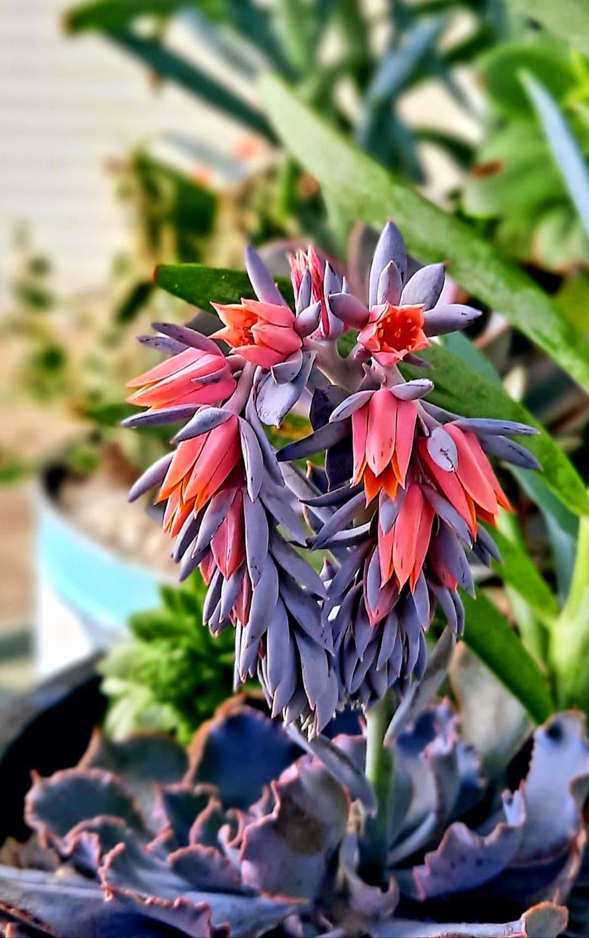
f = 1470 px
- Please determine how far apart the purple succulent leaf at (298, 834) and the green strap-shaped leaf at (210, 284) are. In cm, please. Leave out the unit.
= 12.1
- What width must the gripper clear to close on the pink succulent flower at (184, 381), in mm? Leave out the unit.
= 9
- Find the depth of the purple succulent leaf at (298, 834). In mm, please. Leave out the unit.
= 320
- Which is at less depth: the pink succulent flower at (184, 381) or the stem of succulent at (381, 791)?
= pink succulent flower
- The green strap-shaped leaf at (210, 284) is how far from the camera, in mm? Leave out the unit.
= 291
